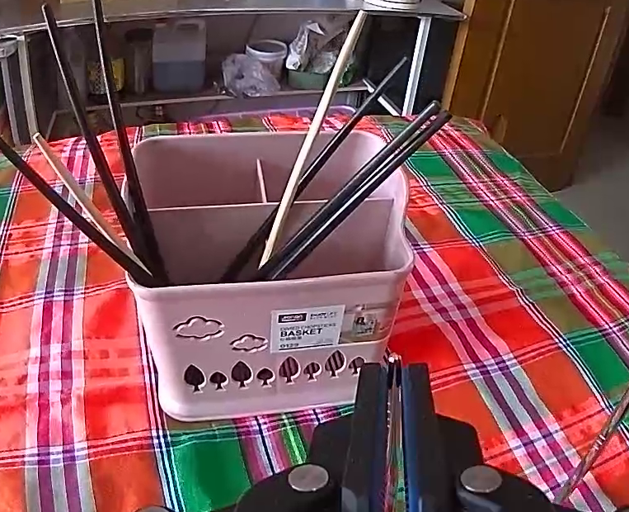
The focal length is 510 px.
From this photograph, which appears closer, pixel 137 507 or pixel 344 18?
pixel 137 507

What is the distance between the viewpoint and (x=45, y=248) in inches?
15.84

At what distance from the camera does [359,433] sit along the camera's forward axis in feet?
0.299

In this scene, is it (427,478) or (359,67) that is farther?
(359,67)

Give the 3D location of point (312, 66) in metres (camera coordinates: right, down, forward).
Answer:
(-0.020, -0.586, 1.507)

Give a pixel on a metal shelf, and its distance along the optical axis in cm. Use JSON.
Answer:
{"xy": [239, 7], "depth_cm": 105.4}

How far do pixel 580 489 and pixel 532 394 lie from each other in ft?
0.261

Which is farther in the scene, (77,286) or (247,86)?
(247,86)

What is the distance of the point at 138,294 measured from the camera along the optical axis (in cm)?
23.5

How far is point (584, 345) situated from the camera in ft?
1.177

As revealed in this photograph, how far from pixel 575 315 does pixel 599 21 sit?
1564 mm

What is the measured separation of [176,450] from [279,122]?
1.450 feet

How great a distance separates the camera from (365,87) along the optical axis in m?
1.577

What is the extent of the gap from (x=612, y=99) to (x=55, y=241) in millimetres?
3351

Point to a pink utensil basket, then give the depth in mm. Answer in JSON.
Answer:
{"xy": [272, 321], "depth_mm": 261}

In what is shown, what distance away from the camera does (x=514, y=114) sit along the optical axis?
155.1 centimetres

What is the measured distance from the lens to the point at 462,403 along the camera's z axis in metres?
0.318

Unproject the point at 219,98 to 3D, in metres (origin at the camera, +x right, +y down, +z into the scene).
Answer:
(-0.293, -0.462, 1.448)

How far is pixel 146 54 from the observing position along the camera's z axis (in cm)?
135.1
